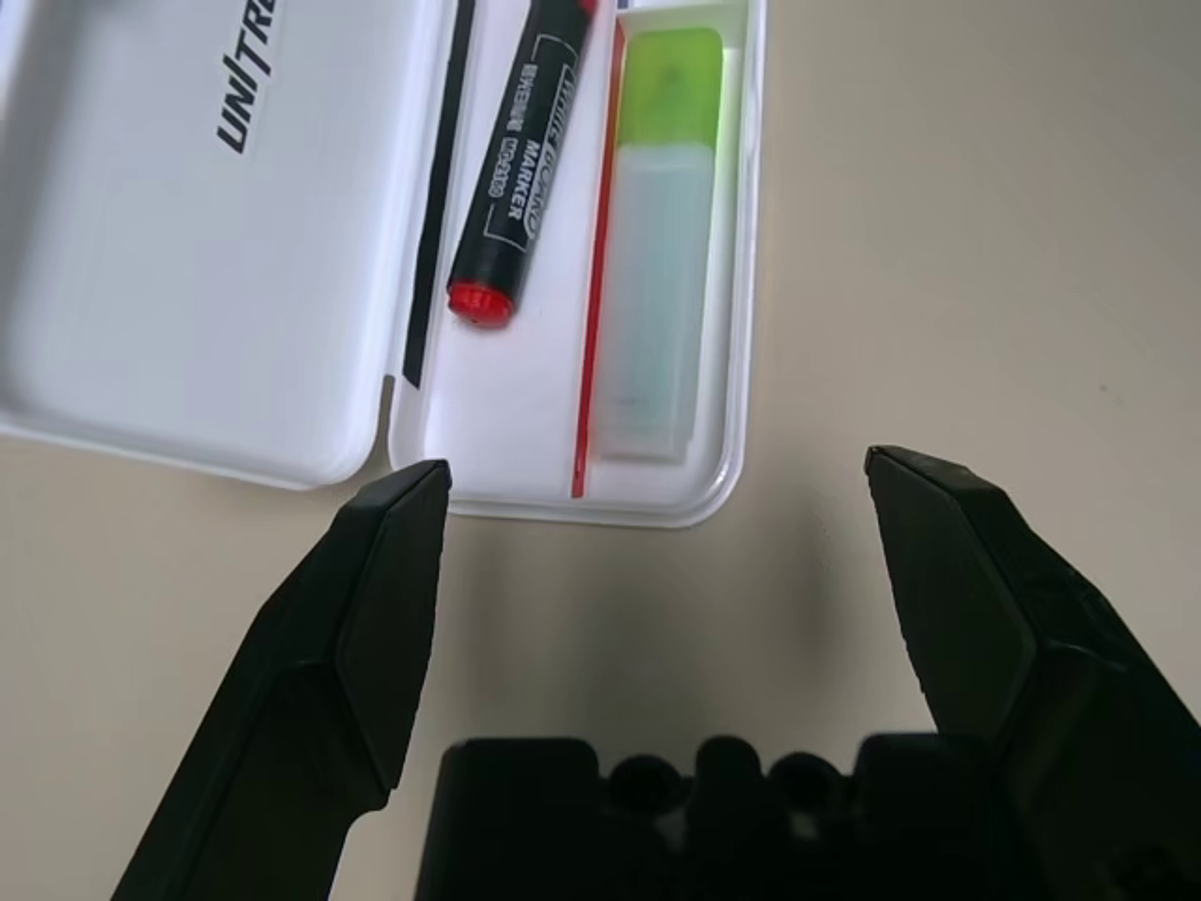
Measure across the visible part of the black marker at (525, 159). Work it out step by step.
True span ≈ 1.8 cm
Edge pixels: (488, 148), (554, 168)
Apparent span = sqrt((554 - 488)^2 + (168 - 148)^2) = 69 px
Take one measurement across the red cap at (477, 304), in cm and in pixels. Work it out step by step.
True span ≈ 1.5 cm
Edge pixels: (451, 296), (510, 316)
Apparent span = sqrt((510 - 451)^2 + (316 - 296)^2) = 62 px
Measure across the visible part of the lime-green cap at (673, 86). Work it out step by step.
True span ≈ 2.5 cm
Edge pixels: (623, 83), (718, 90)
Apparent span = sqrt((718 - 623)^2 + (90 - 83)^2) = 95 px
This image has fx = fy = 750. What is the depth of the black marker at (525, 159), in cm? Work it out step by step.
Depth = focal length * true span / apparent span = 750 * 1.8 / 69 = 19.6 cm
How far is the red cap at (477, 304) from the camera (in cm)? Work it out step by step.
Depth = focal length * true span / apparent span = 750 * 1.5 / 62 = 18.1 cm
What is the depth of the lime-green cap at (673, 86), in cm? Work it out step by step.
Depth = focal length * true span / apparent span = 750 * 2.5 / 95 = 19.7 cm
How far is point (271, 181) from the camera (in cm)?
17.3
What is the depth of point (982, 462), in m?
0.17
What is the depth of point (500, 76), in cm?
21.2
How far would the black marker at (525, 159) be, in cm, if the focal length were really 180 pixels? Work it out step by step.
Depth = focal length * true span / apparent span = 180 * 1.8 / 69 = 4.7 cm
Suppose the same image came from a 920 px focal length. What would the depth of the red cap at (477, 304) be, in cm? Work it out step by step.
Depth = focal length * true span / apparent span = 920 * 1.5 / 62 = 22.3 cm
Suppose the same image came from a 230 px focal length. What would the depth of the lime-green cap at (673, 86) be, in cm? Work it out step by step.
Depth = focal length * true span / apparent span = 230 * 2.5 / 95 = 6.1 cm
